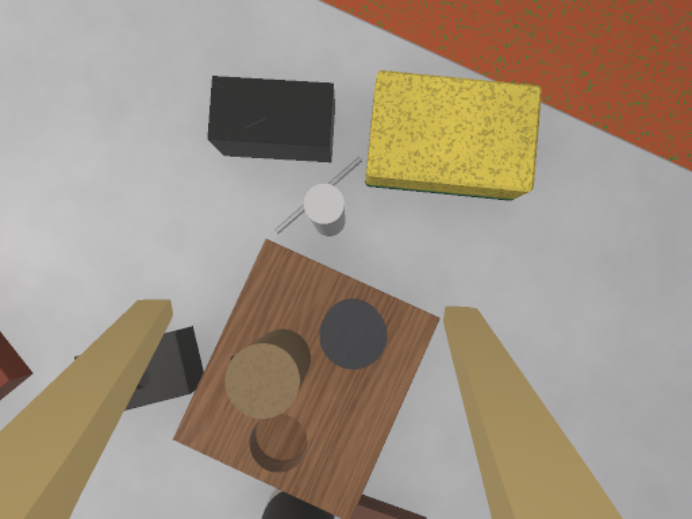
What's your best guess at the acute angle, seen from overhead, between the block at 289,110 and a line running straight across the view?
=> 4°.
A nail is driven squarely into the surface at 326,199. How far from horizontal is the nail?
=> 90°.
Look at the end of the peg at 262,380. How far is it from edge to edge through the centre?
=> 0.032 m.
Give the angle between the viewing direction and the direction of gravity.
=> 3°.
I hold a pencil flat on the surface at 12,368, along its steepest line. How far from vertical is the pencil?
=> 0°.
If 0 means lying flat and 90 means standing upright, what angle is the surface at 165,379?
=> 0°.
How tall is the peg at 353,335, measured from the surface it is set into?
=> 0.033 m.
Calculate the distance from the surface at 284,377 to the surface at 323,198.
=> 0.095 m.
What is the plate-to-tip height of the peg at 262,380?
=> 0.059 m.
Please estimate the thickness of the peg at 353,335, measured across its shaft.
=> 0.033 m.
